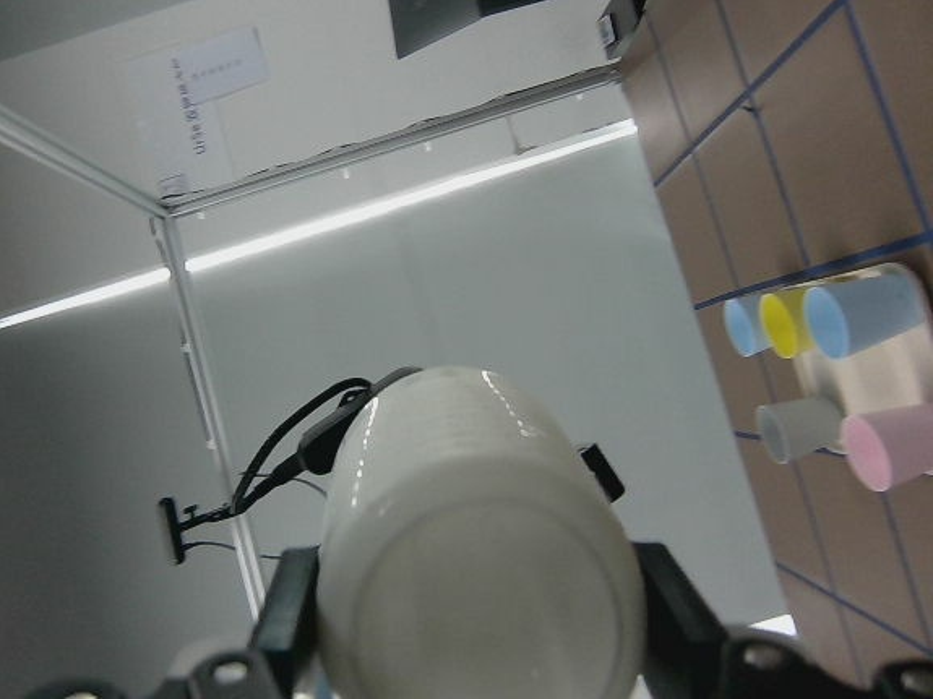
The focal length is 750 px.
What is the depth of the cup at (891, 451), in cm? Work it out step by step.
Actual span ≈ 7.0 cm
Edge pixels: (885, 410), (897, 483)
Span in pixels = √((897 − 885)² + (483 − 410)²) = 74 px
Depth = focal length × actual span ÷ span in pixels = 750 × 7.0 ÷ 74 = 70.9 cm
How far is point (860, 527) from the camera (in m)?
0.993
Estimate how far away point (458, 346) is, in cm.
260.0
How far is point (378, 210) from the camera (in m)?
2.660
